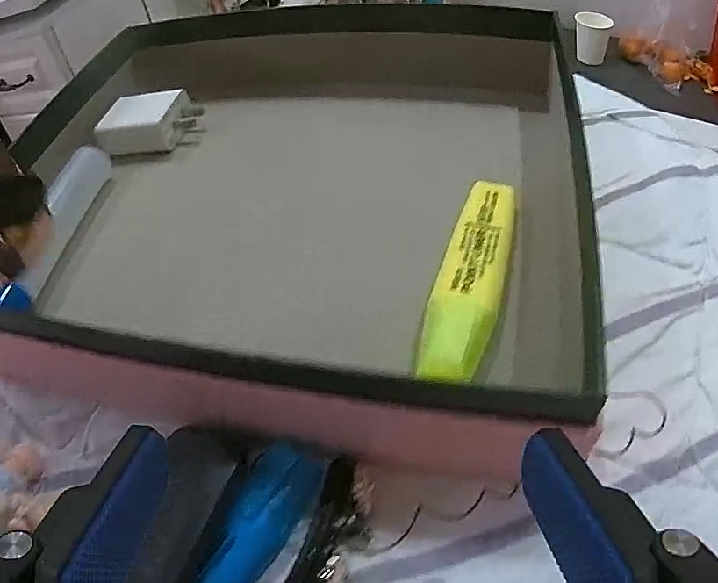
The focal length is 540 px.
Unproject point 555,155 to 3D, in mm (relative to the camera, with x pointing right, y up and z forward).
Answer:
(90, 62, 232)

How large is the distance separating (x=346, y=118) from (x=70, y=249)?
0.559 ft

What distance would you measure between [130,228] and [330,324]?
12.8 cm

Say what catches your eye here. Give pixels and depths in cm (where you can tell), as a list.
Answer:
- paper cup (594, 36): 84.8 cm
- white quilt (704, 361): 18.2 cm
- blue cap (6, 298)
- box (581, 220): 17.0 cm

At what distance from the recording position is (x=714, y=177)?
24.3 centimetres

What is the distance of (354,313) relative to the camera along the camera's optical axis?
0.215m

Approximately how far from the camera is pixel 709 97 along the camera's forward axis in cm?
80.7

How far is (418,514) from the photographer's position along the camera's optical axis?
6.49 inches

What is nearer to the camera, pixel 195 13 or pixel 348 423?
pixel 348 423

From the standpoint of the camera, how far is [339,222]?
248mm

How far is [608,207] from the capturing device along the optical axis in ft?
0.776

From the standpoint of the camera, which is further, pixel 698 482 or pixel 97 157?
pixel 97 157

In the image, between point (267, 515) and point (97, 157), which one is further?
point (97, 157)

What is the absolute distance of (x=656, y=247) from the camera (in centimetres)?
21.9

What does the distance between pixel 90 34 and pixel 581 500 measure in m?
1.047

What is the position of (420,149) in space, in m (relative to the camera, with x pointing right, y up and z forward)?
(0.032, 0.074, 0.275)

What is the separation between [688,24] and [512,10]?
2.794 feet

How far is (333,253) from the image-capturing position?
0.776 feet
